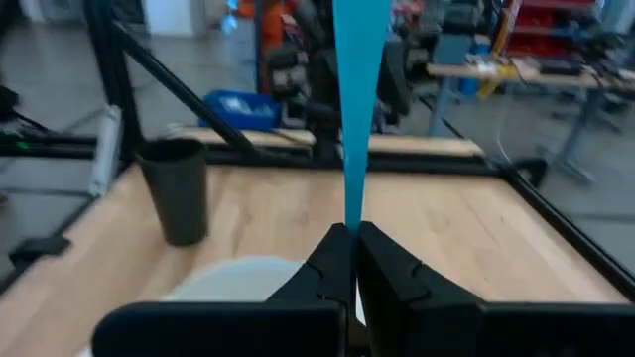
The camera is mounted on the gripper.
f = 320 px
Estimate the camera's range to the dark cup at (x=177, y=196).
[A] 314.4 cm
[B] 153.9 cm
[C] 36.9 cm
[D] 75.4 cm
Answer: C
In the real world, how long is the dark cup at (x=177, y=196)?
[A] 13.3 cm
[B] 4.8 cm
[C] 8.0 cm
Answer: A
